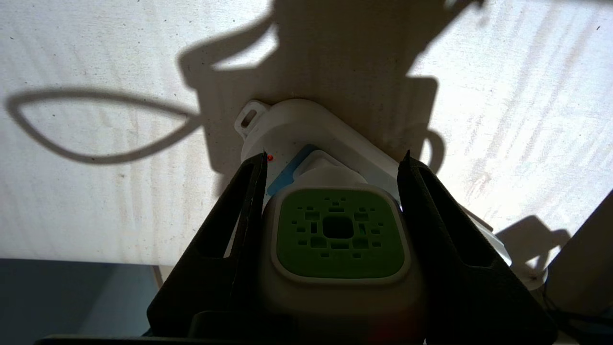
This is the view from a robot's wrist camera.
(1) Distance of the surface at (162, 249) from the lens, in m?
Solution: 0.219 m
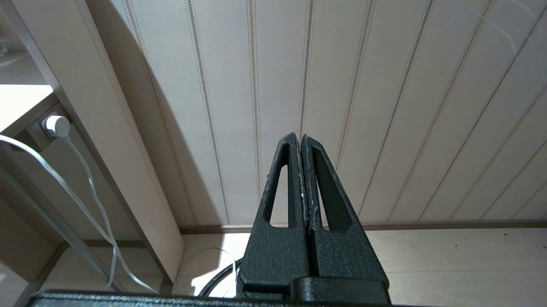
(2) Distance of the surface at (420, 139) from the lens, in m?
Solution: 0.761 m
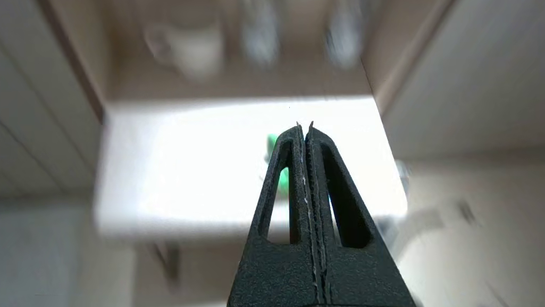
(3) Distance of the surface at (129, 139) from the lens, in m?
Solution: 0.535 m
